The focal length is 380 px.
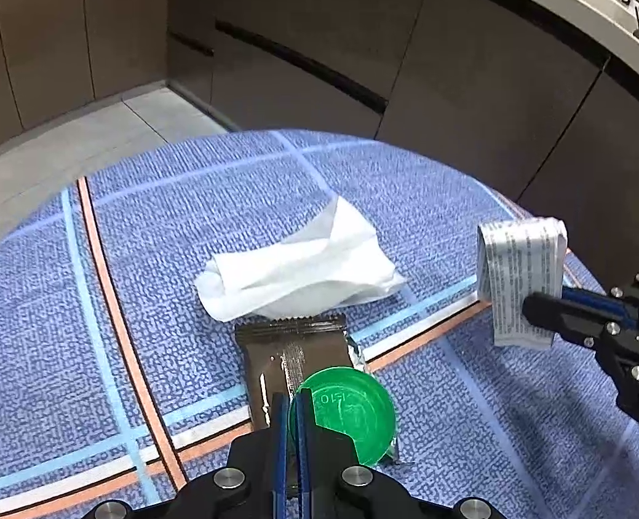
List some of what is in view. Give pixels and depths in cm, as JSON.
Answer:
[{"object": "blue patterned table", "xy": [11, 332], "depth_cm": 14.8}, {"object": "crumpled white tissue", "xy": [301, 270], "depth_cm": 17.5}, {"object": "brown snack wrapper", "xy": [294, 341], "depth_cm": 17.7}, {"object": "green round lid", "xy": [350, 415], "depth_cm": 11.7}, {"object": "curved counter", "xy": [485, 55], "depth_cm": 55.5}]

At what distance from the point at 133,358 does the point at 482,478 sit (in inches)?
7.33

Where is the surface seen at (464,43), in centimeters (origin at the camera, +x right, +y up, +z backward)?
(26.3, 39.8, -57.3)

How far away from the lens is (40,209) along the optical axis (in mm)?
203

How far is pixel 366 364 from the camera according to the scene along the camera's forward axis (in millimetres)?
186

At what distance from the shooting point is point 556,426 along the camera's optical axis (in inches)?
7.31

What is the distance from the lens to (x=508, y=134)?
0.60m

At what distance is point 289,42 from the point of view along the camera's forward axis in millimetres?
861

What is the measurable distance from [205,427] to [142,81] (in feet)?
5.13

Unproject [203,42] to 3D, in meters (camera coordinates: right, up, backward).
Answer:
(-0.372, 0.756, -1.098)

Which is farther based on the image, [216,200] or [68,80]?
[68,80]

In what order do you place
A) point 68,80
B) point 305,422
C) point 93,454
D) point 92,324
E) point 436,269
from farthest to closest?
point 68,80 → point 436,269 → point 92,324 → point 93,454 → point 305,422

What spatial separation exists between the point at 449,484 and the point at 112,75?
157.6 centimetres

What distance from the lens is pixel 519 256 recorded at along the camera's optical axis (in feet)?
0.53

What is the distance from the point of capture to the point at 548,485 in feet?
0.52

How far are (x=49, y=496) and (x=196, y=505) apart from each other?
0.390 ft

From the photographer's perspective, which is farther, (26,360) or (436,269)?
(436,269)

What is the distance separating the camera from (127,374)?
0.15m
